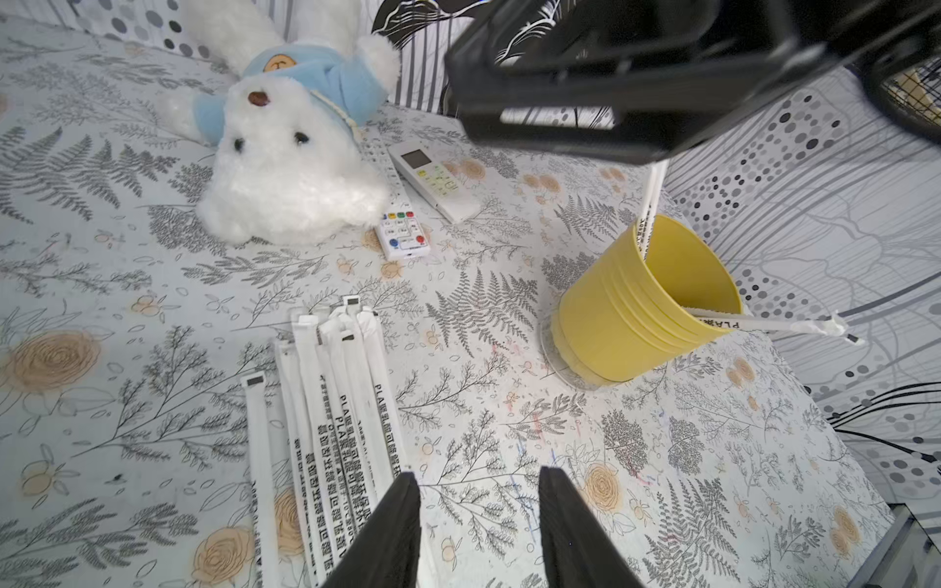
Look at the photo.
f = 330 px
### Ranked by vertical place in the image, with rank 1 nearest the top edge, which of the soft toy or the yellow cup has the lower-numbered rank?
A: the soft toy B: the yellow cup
A

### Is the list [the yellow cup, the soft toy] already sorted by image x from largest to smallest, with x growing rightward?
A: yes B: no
A

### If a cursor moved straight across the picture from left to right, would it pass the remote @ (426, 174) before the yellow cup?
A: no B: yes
B

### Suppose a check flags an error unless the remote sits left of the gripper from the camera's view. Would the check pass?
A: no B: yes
B

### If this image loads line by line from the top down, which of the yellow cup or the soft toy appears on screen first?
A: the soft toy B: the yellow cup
A

